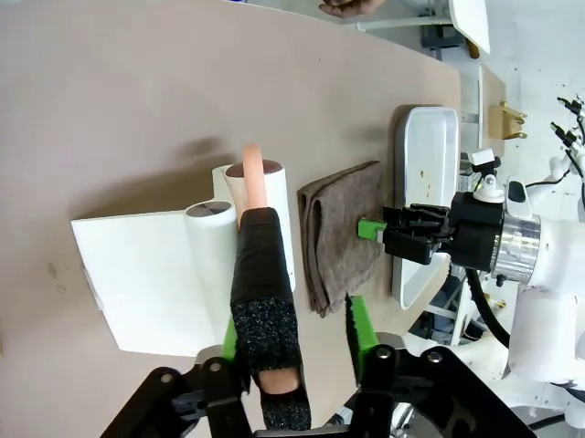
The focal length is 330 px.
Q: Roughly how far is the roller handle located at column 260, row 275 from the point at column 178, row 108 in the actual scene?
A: 16.3 cm
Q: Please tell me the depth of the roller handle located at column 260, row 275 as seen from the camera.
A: 11.3 cm
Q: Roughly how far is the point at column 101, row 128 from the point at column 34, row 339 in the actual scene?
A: 14.6 cm
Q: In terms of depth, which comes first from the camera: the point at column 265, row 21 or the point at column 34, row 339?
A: the point at column 34, row 339
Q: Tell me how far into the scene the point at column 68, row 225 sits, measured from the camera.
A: 17.1 cm
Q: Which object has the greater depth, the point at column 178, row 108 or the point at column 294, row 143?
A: the point at column 294, row 143
